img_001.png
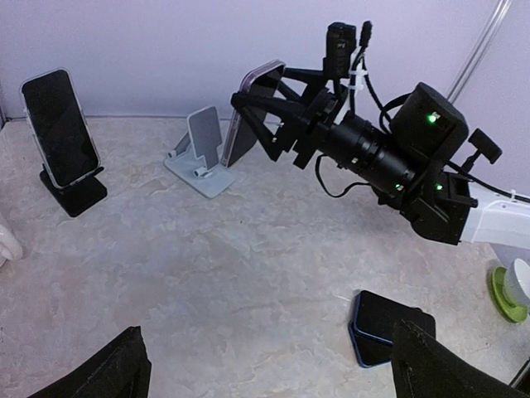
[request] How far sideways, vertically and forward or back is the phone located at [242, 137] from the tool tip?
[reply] Should be 29 mm left, 1 mm up and 285 mm forward.
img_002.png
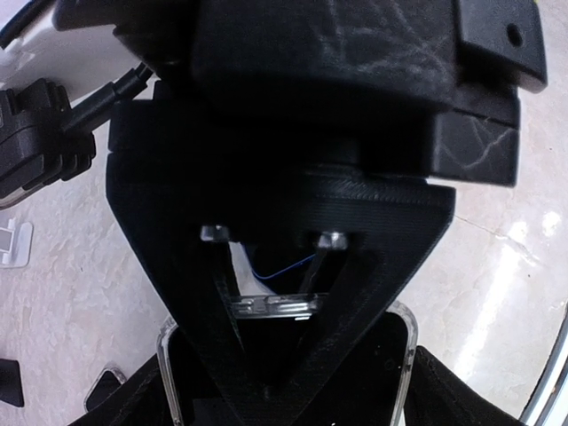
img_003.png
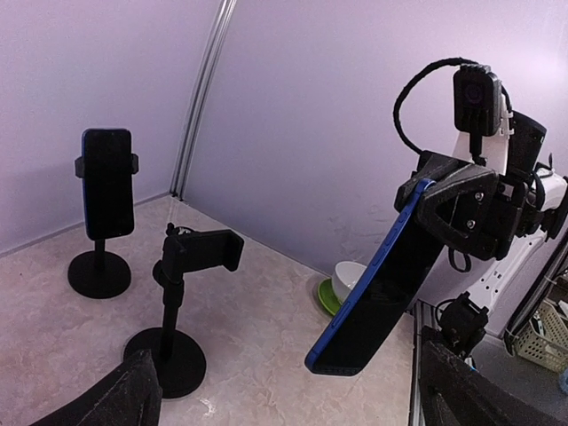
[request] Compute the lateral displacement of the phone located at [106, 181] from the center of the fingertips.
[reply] 230 mm left, roughly.
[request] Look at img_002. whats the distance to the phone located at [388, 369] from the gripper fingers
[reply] About 33 mm from the phone located at [388, 369].
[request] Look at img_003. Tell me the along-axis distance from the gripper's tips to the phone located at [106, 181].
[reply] 278 mm.
